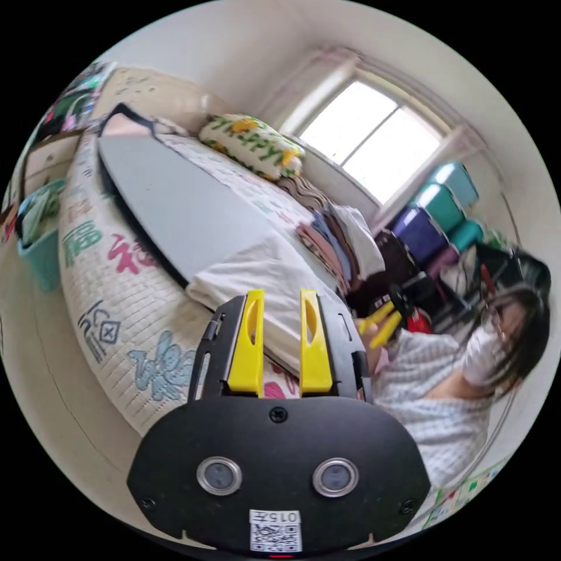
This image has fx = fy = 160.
estimated depth of the spot at pixel (402, 248) (cm)	109
the spot at pixel (313, 183) vs the spot at pixel (215, 170) farther	spot at pixel (313, 183)
the spot at pixel (298, 186) camera depth (cm)	149
the spot at pixel (365, 266) vs the spot at pixel (251, 374) farther	spot at pixel (365, 266)
Distance (the spot at pixel (298, 186), the spot at pixel (402, 248)) (cm)	114
the spot at pixel (352, 260) depth (cm)	74
